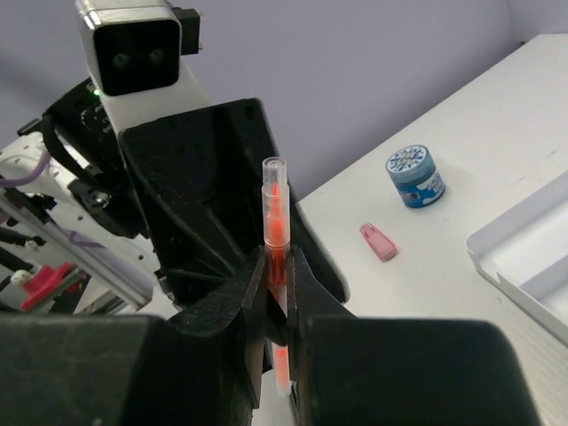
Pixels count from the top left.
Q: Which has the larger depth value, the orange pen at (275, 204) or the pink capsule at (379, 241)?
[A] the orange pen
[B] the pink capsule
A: [B]
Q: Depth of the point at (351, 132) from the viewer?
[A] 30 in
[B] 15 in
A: [A]
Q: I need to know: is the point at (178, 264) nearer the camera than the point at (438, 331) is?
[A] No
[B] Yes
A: [A]
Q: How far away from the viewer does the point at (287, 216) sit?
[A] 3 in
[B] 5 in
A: [B]
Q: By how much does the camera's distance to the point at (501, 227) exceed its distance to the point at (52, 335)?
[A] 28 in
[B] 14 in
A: [B]
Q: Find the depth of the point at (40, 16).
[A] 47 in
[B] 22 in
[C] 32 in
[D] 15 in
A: [B]
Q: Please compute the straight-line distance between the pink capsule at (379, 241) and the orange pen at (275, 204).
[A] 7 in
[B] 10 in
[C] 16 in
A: [C]
